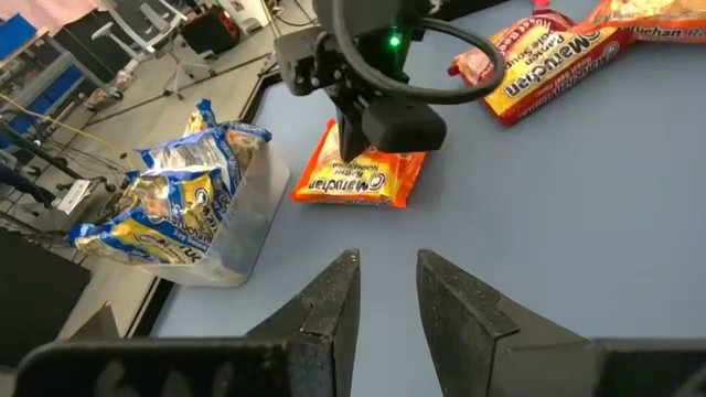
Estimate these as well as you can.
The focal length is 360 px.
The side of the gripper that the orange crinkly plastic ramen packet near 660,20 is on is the right.
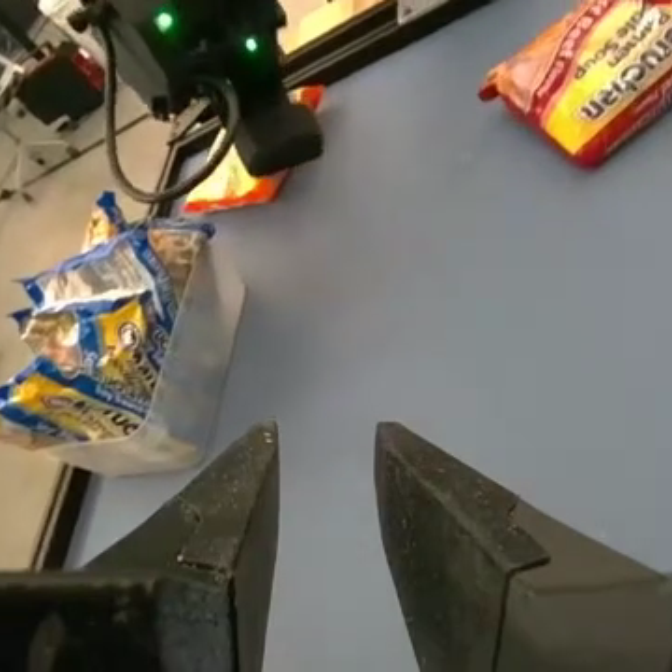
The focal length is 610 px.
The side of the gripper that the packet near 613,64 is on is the right.
